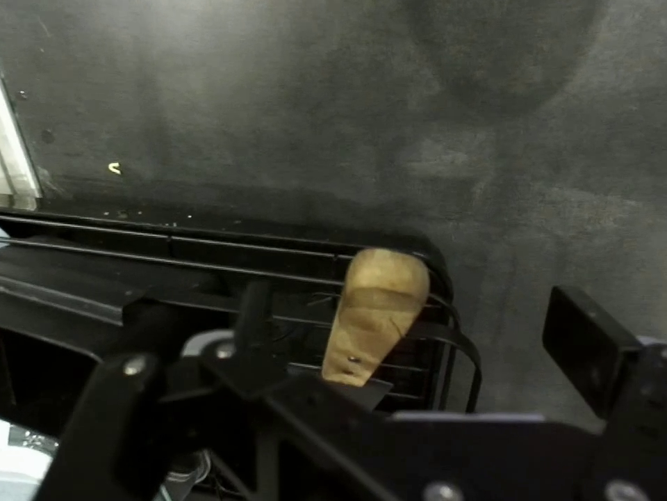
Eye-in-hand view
straight-line distance the surface at (241, 249) to the surface at (563, 390) - 26.4 centimeters
d(the surface at (221, 69), the surface at (1, 265)) - 16.4 centimeters
depth reading for the surface at (1, 265) - 25.6 centimeters
the surface at (241, 249) depth - 30.6 centimeters
